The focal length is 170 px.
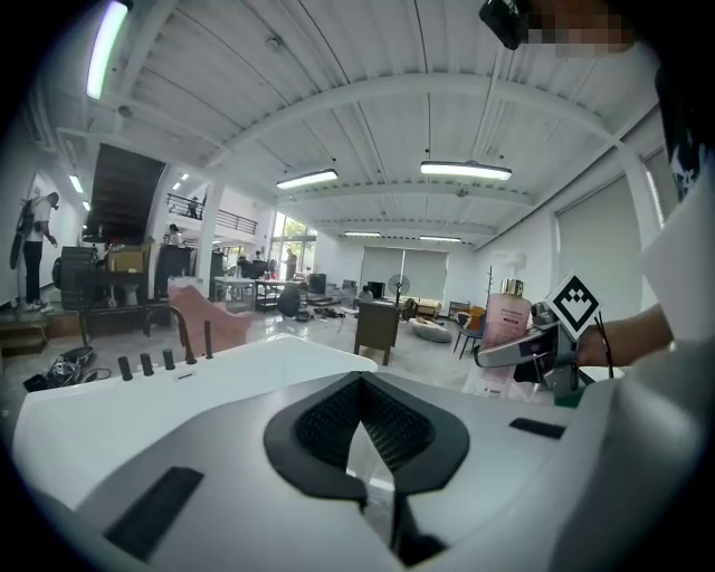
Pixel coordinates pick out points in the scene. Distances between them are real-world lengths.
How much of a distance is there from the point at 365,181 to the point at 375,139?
3.693 feet

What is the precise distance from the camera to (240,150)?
6.435 ft

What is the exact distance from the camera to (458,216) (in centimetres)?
375.8

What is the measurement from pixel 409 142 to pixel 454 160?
2.438 feet

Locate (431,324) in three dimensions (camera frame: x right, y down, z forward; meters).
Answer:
(1.632, 0.834, 3.513)

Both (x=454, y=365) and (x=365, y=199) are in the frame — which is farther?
(x=365, y=199)

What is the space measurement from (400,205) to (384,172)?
1.288 meters

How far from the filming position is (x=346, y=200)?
3879 millimetres

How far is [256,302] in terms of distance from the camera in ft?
12.949

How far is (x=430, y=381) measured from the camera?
5.787 feet

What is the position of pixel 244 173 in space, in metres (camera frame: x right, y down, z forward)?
(-2.358, -2.348, 2.671)

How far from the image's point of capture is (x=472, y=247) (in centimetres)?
474.2

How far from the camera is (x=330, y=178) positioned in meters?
2.416

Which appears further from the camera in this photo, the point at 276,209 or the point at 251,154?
the point at 276,209

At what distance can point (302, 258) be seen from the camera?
18.494 feet

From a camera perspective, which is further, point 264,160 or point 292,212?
point 292,212

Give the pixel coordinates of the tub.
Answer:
[168,391]

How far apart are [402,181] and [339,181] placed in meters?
1.266

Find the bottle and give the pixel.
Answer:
(506,325)
